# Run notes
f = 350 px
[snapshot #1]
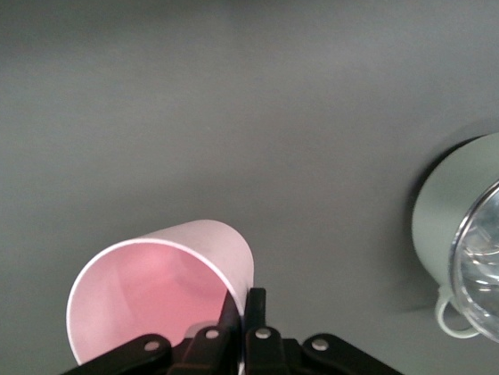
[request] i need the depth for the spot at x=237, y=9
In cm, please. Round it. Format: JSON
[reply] {"result_cm": 43}
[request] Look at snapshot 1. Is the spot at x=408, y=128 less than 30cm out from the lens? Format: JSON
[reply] {"result": false}
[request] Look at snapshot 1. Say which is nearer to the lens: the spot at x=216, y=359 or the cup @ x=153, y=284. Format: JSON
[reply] {"result": "spot at x=216, y=359"}
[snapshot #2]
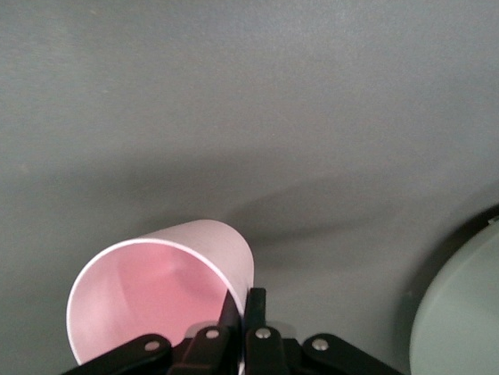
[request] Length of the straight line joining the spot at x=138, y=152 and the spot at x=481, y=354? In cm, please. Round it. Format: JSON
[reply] {"result_cm": 28}
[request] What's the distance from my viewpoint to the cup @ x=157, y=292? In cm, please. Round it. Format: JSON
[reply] {"result_cm": 19}
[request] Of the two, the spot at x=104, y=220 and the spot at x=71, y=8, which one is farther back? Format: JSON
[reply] {"result": "spot at x=104, y=220"}
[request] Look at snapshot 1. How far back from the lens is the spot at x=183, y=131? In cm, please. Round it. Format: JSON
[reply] {"result_cm": 48}
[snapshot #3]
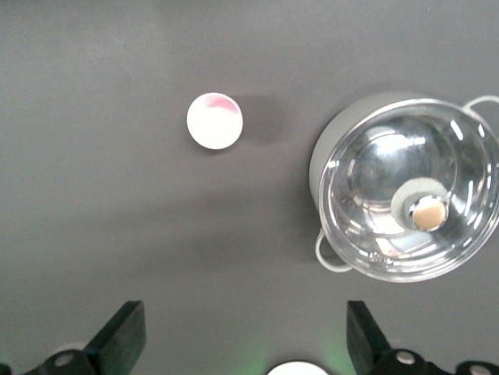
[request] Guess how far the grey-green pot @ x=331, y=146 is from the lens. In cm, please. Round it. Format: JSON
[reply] {"result_cm": 45}
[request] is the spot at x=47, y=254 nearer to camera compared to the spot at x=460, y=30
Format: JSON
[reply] {"result": false}
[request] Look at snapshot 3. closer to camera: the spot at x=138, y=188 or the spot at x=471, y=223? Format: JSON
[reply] {"result": "spot at x=471, y=223"}
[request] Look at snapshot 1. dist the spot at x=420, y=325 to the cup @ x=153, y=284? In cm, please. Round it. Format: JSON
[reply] {"result_cm": 53}
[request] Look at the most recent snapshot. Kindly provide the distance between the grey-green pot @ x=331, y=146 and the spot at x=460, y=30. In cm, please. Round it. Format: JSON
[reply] {"result_cm": 27}
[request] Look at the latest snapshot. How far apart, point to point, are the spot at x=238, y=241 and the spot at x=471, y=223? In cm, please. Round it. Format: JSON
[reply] {"result_cm": 37}
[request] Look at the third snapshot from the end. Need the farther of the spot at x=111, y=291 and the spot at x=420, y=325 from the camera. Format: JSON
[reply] {"result": "spot at x=420, y=325"}
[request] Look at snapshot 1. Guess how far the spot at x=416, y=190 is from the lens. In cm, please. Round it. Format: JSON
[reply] {"result_cm": 49}
